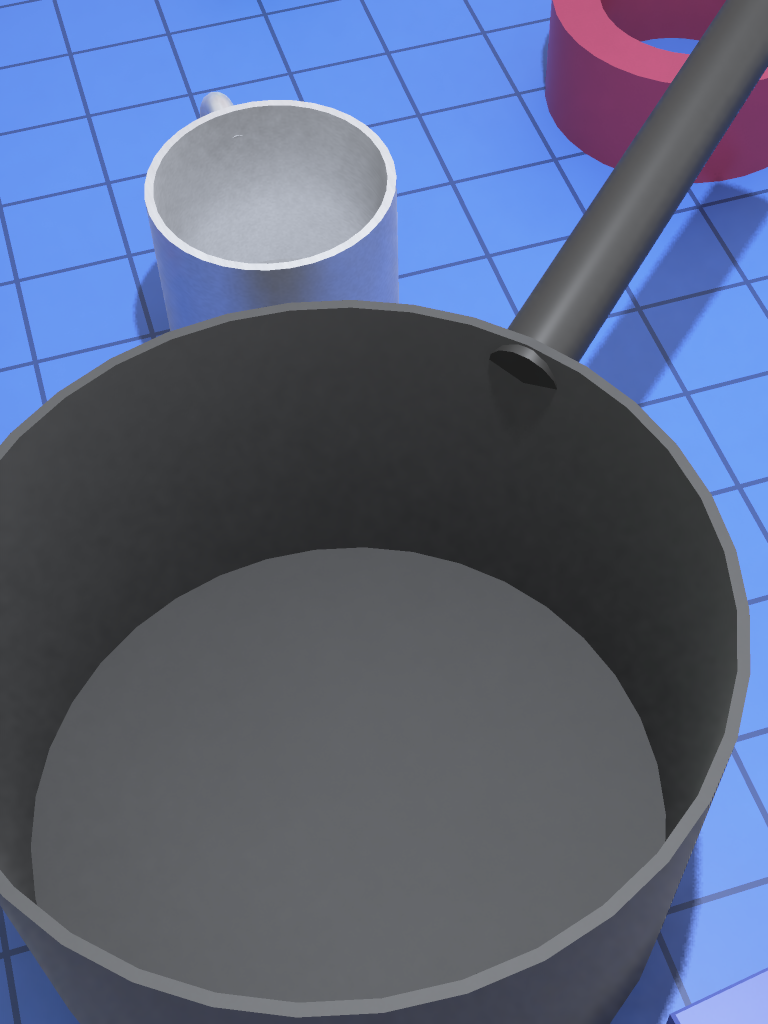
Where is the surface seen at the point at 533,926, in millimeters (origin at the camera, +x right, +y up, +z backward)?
(42, -117, -434)

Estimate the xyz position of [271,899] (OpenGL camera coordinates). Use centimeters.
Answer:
(-3.2, -11.1, -44.0)

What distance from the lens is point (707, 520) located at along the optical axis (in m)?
0.382

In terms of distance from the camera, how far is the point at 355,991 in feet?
1.390

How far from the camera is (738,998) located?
37.8cm

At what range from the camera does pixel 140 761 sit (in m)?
0.467

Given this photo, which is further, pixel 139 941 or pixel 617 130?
pixel 617 130

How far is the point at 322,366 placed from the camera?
44.4 centimetres

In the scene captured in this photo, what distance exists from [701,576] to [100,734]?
7.63 inches

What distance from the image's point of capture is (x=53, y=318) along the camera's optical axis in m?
0.585

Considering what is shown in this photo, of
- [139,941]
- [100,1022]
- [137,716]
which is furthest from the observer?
[137,716]

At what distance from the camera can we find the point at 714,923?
43.7 centimetres

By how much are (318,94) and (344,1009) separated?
45.0 centimetres

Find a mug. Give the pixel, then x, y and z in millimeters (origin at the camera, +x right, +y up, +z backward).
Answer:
[271, 210], at (-42, 113, -575)

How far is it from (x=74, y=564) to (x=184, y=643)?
0.186ft

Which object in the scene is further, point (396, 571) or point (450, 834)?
point (396, 571)

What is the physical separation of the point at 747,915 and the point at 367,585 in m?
0.157

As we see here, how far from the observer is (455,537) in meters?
0.498
